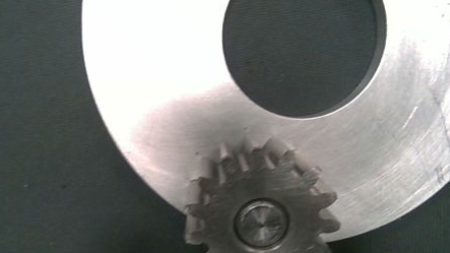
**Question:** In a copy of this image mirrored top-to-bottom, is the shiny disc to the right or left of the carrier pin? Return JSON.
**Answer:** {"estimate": "left"}

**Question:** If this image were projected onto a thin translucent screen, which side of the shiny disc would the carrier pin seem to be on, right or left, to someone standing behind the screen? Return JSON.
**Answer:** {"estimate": "left"}

